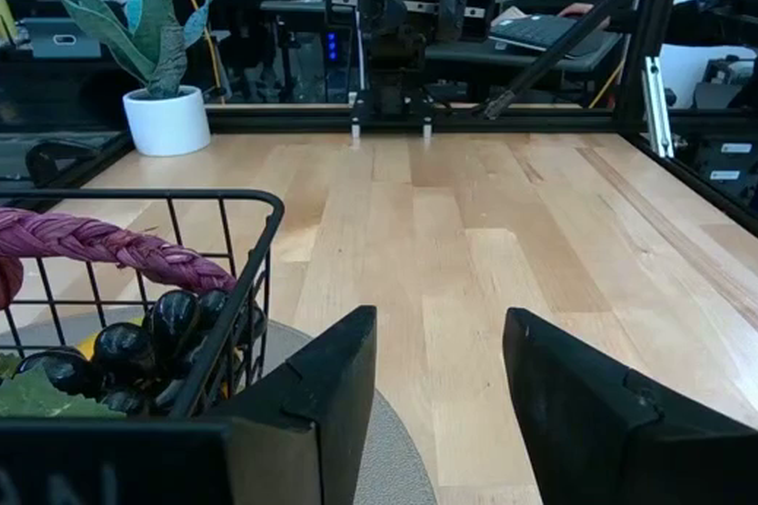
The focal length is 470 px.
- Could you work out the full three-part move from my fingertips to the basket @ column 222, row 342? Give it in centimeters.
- 6.4 centimetres left, then 2.1 centimetres down, then 2.8 centimetres forward
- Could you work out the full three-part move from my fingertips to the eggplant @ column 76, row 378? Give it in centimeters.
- 12.6 centimetres left, then 4.6 centimetres down, then 4.4 centimetres forward
